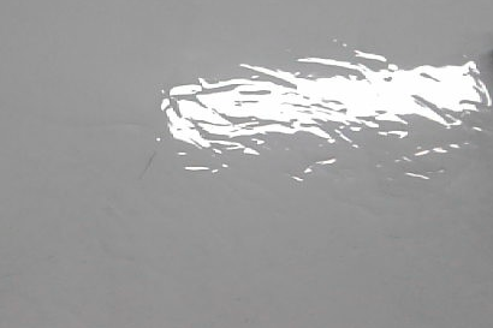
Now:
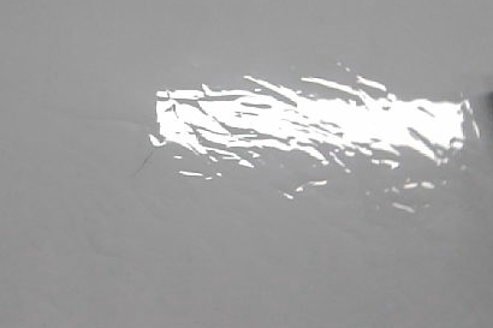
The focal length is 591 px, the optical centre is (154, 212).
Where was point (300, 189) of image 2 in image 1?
[308, 170]
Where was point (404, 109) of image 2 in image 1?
[407, 78]
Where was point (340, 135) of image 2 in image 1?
[344, 111]
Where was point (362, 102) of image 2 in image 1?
[363, 76]
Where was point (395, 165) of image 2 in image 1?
[403, 134]
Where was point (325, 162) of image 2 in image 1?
[331, 140]
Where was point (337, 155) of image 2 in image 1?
[342, 132]
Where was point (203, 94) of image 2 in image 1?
[201, 87]
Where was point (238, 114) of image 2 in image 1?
[238, 103]
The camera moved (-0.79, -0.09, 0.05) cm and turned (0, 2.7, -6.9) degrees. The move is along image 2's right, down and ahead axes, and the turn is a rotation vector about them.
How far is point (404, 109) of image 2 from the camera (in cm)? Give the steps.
Match in image 1: (407, 78)
Lens distortion: small
With the camera's turn undone = (407, 78) rotated by (0, -2.7, 6.9) degrees = (389, 110)
Disparity in x = 389 - 404 = -15 px
Pixels from centre = 389 - 154 = 235 px
Depth = (focal length * move right - pixels from centre * move ahead) / disparity = (591 * (-0.79) - 235 * 0.05) / (-15) = (-466.89 - 11.75) / (-15) = -478.64 / (-15) = 31.9 cm
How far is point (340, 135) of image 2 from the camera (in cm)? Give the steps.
Match in image 1: (344, 111)
Lens distortion: small
With the camera's turn undone = (344, 111) rotated by (0, -2.7, 6.9) degrees = (324, 134)
Disparity in x = 324 - 340 = -16 px
Pixels from centre = 324 - 154 = 170 px
Depth = (focal length * move right - pixels from centre * move ahead) / disparity = (591 * (-0.79) - 170 * 0.05) / (-16) = (-466.89 - 8.5) / (-16) = -475.39 / (-16) = 29.7 cm
